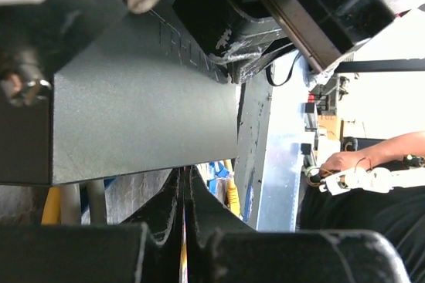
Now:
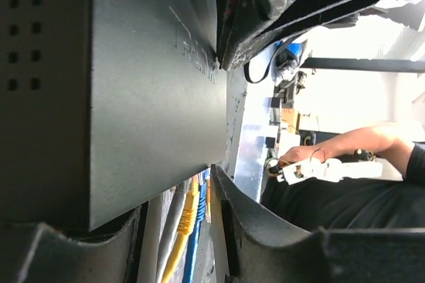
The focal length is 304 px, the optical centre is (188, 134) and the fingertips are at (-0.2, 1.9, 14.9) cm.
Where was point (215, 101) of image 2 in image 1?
[220, 107]
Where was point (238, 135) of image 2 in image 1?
[264, 139]
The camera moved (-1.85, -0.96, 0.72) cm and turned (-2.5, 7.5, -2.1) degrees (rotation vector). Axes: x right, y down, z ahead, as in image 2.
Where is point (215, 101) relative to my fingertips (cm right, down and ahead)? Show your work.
In image 1: (220, 107)
Lens distortion: small
With the camera's turn undone = (220, 107) rotated by (2.5, -7.5, 2.1) degrees = (181, 94)
Parallax in x = 181 − 215 = -34 px
Pixels from centre = 181 − 188 = -7 px
Depth = (focal length × move right − pixels from centre × move ahead) ÷ parallax = (304 × (-1.85) − (-7) × 0.72) ÷ (-34) = (-562.4 − (-5.04)) ÷ (-34) = -557.36 ÷ (-34) = 16.4 cm
Right of the camera = (x − centre x) × depth ÷ focal length = (215 − 188) × 16.4 ÷ 304 = 1.5 cm
Down from the camera = (y − centre y) × depth ÷ focal length = (101 − 134) × 16.4 ÷ 304 = -1.8 cm
From the fingertips = (right, down, depth) − fingertips = (1.5, -1.8, 16.4) − (-0.2, 1.9, 14.9) = (1.7, -3.7, 1.5) cm
If I closed now, would that point be between the fingertips? no
